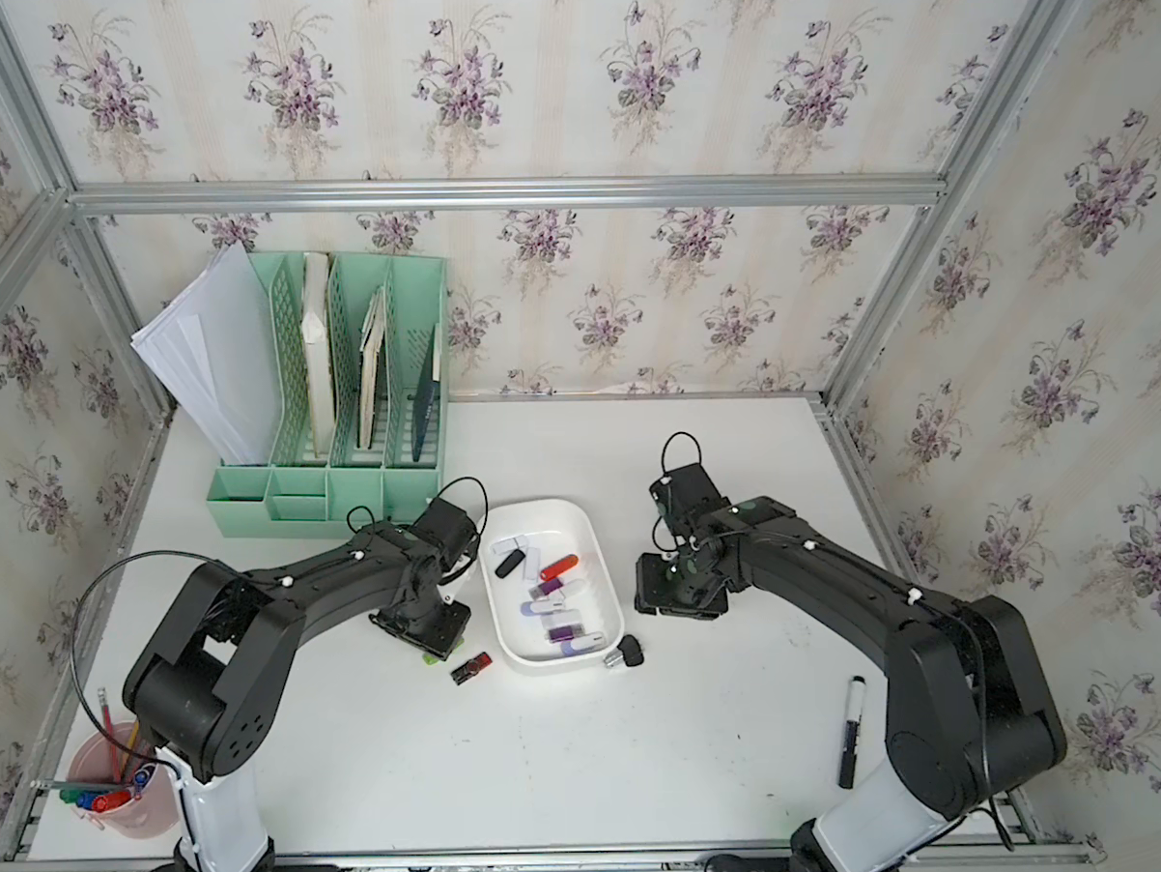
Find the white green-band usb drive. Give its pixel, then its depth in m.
(444, 727), 0.871 m
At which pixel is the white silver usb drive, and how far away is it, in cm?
(339, 674), 91.3 cm
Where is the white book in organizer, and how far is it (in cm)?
(315, 328), 94.0 cm
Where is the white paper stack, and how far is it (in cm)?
(214, 350), 96.7 cm
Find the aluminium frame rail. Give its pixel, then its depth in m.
(83, 195), 0.960 m
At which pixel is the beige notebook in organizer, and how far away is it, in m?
(379, 308), 1.067 m
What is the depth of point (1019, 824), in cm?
82.1
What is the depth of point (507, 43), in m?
0.858
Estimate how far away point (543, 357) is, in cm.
121.6
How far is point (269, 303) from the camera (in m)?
1.004
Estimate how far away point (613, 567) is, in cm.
94.8
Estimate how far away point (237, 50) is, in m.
0.853
